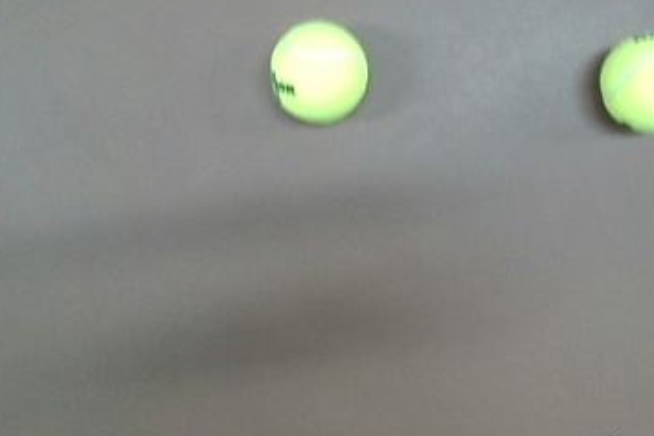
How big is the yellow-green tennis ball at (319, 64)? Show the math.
Real span: about 7.0 cm
Edge pixels: (319, 21), (319, 124)
Span in the image = 124 - 21 = 103 px
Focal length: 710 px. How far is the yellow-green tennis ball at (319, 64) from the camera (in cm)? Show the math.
Depth = focal length * real span / span in the image = 710 * 7.0 / 103 = 48.3 cm
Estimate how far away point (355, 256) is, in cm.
53.7
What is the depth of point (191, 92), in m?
0.524
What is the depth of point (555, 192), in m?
0.534
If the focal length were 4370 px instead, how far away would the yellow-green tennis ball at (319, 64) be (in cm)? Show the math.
Depth = focal length * real span / span in the image = 4370 * 7.0 / 103 = 297.0 cm
